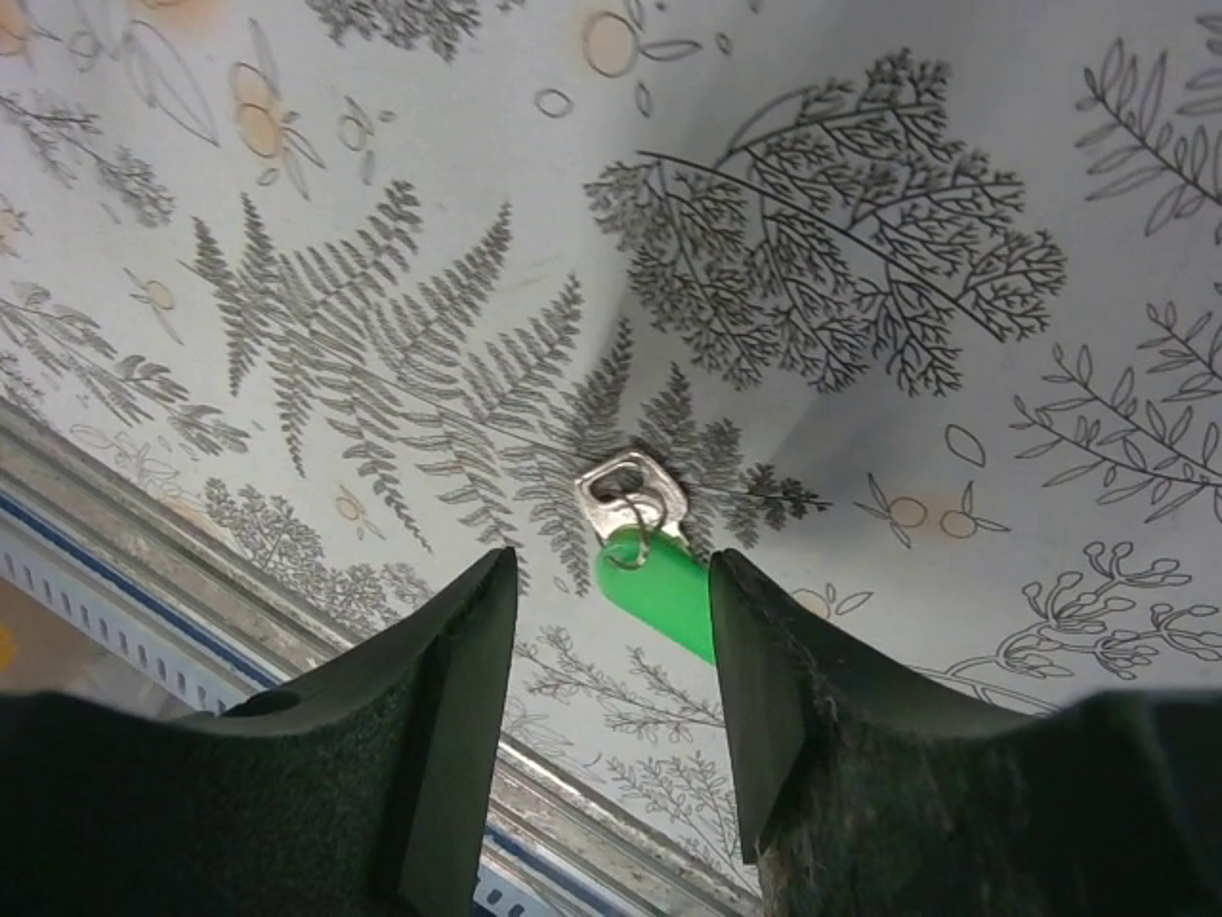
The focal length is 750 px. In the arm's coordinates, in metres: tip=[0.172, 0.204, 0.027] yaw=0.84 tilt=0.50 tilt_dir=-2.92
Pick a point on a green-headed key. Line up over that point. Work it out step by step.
Green-headed key: at (646, 572)
Going straight down, the gripper lands at: (649, 509)
Error right in the image ~ 0.002 m
Error up in the image ~ -0.014 m
Image right, in the arm's axes = (cos(yaw), sin(yaw)) = (cos(0.84), sin(0.84)) = (0.667, 0.745)
Image up, in the arm's axes = (-sin(yaw), cos(yaw)) = (-0.745, 0.667)
Move = error right * image right + error up * image up = 0.002 * (0.667, 0.745) + (-0.014) * (-0.745, 0.667) = (0.012, -0.008) m
Goal = tip + move = (0.172, 0.204) + (0.012, -0.008) = (0.184, 0.196) m
Distance to move = sqrt(0.012**2 + (-0.008)**2) = 0.014 m
Lined up before moving (within 0.02 m)? 0.014 < 0.02, so yes
